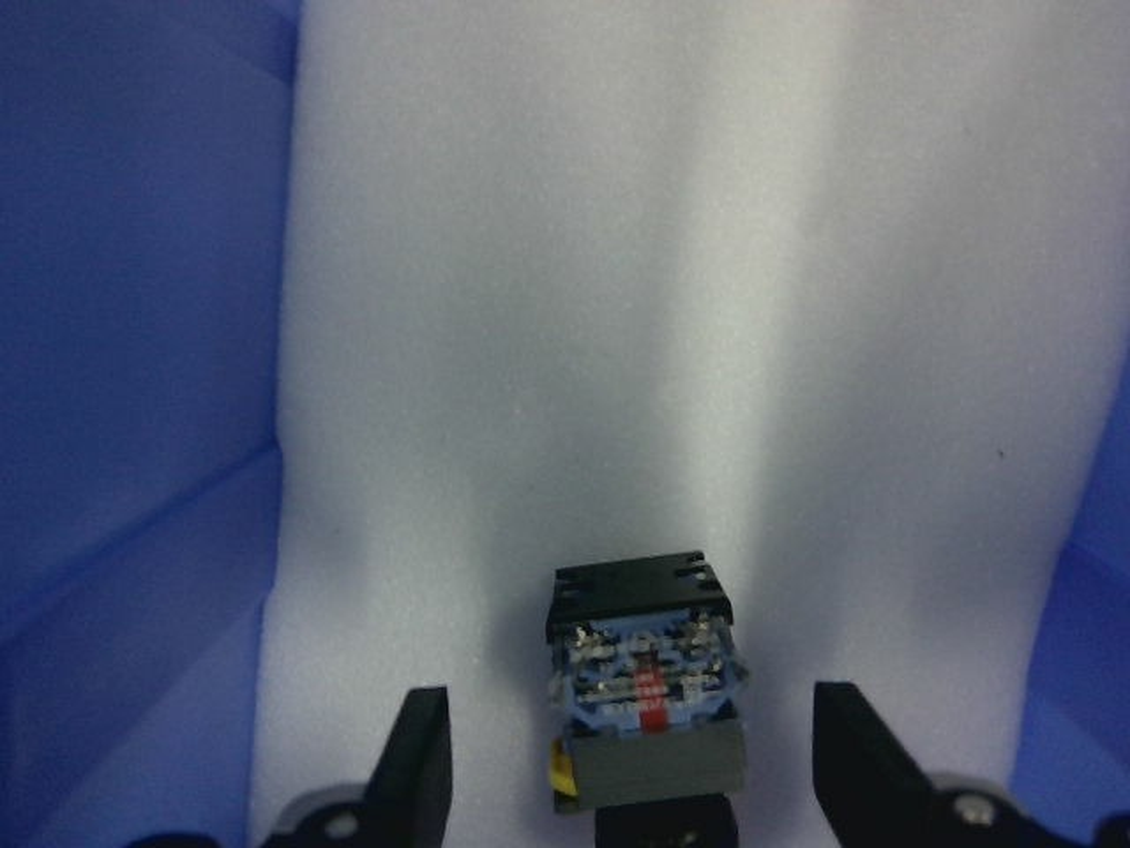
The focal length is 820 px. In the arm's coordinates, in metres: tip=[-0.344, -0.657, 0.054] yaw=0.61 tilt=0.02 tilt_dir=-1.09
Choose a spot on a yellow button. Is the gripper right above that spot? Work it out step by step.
Yellow button: pixel (562, 771)
Going straight down, the gripper lands at: (629, 719)
Error right in the picture ~ -0.013 m
Error up in the picture ~ -0.012 m
Picture right, in the arm's axes = (cos(yaw), sin(yaw)) = (cos(0.61), sin(0.61)) = (0.820, 0.573)
Picture up, in the arm's axes = (-sin(yaw), cos(yaw)) = (-0.573, 0.820)
Move = error right * picture right + error up * picture up = -0.013 * (0.820, 0.573) + (-0.012) * (-0.573, 0.820) = (-0.004, -0.017) m
Goal = tip + move = (-0.344, -0.657) + (-0.004, -0.017) = (-0.348, -0.674) m
Length of the move = sqrt((-0.004)**2 + (-0.017)**2) = 0.017 m
Lined up (within 0.02 m)? 0.017 < 0.02, so yes
